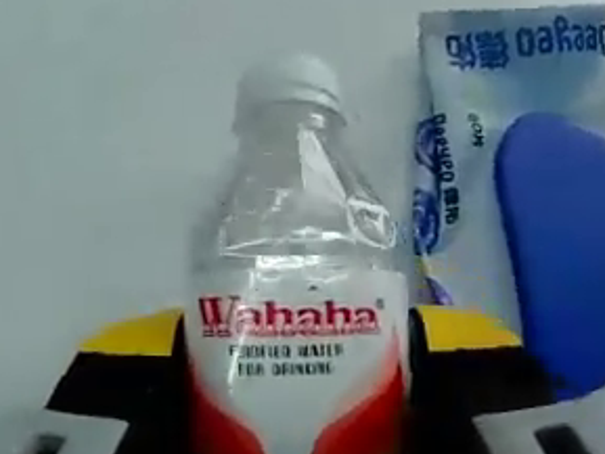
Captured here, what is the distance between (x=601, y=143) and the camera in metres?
0.154

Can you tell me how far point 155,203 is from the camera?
158 millimetres

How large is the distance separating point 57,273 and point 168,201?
52 mm

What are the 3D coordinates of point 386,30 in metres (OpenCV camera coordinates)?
(0.040, -0.090, 0.187)

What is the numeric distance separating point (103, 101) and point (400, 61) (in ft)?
0.435

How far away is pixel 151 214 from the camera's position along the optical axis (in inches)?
6.18

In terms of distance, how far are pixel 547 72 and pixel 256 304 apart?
0.513 ft

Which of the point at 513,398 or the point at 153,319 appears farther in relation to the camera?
the point at 153,319

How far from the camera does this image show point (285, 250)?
0.299 ft

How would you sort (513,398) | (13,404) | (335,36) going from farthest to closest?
1. (335,36)
2. (13,404)
3. (513,398)

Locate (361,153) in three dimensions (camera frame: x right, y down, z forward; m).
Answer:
(0.022, -0.028, 0.166)

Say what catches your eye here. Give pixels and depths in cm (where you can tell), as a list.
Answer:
- water bottle (296,310)
- sponge pack (551,216): 14.5 cm

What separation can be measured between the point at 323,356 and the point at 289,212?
0.032 m

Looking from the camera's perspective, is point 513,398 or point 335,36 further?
point 335,36

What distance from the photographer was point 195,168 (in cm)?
16.3

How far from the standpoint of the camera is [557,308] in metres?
0.135

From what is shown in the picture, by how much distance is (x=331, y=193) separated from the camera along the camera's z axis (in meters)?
0.099

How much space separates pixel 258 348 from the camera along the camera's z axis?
0.274ft
